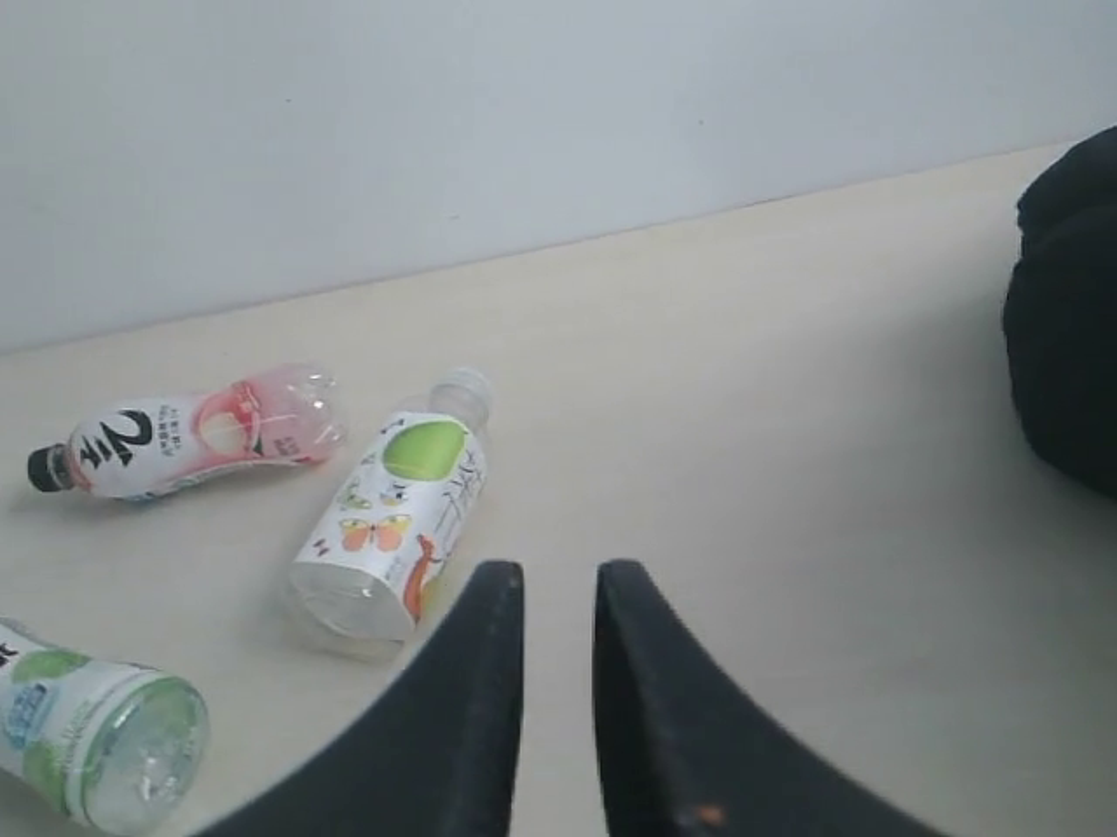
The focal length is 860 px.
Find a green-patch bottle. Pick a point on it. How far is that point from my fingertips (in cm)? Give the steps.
Where the fingertips would meet: pixel (566, 626), depth ≈ 12.0 cm
Green-patch bottle: pixel (391, 513), depth ≈ 44.4 cm
Ahead = object depth - fingertip depth = 44.4 - 12.0 = 32.4 cm
Right of the fingertips ≈ -8.6 cm
Down from the fingertips ≈ 3.3 cm
Total distance = √(ahead² + right² + down²) = √(32.4² + (-8.6)² + 3.3²) = 33.7 cm
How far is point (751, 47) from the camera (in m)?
0.628
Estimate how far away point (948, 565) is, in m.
0.427
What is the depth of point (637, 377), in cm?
58.0
